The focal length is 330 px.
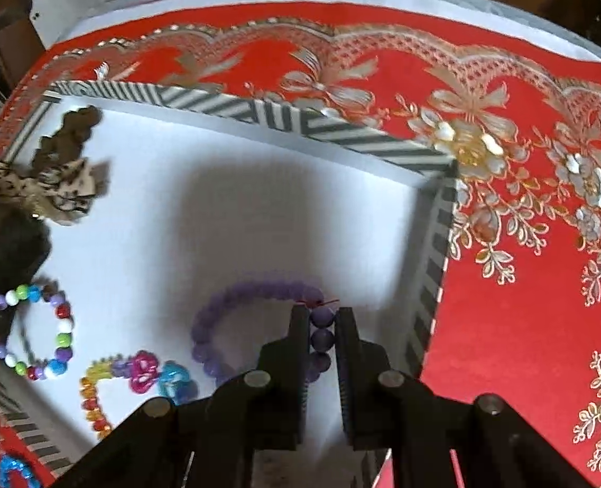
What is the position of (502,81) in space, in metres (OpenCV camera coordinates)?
(0.162, -0.131, 0.200)

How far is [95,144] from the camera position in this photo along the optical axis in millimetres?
208

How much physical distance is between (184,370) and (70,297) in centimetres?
9.5

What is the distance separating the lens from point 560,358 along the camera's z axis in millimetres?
129

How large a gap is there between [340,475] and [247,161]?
17.5 cm

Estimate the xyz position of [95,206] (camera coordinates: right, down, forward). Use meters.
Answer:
(-0.140, -0.024, 0.187)

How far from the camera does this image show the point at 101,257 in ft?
0.568

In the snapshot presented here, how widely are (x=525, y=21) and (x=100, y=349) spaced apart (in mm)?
490

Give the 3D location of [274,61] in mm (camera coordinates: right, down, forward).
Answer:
(-22, -142, 222)

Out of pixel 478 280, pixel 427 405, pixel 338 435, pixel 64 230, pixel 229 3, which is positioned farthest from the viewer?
pixel 229 3

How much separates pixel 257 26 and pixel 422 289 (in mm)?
261

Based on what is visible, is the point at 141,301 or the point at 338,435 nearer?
the point at 338,435

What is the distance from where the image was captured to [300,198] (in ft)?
0.568

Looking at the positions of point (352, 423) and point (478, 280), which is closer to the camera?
point (352, 423)

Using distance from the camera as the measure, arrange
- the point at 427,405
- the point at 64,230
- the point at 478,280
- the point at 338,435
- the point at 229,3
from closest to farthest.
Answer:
1. the point at 427,405
2. the point at 338,435
3. the point at 478,280
4. the point at 64,230
5. the point at 229,3

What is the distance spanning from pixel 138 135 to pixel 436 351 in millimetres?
233

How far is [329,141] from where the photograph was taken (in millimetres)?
164

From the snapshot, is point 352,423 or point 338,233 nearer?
point 352,423

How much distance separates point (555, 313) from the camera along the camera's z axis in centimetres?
13.9

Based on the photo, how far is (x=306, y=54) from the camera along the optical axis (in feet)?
0.729

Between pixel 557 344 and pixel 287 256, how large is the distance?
0.161 metres

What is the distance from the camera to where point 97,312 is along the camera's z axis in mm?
161

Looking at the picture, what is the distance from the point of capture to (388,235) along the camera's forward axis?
0.529 ft
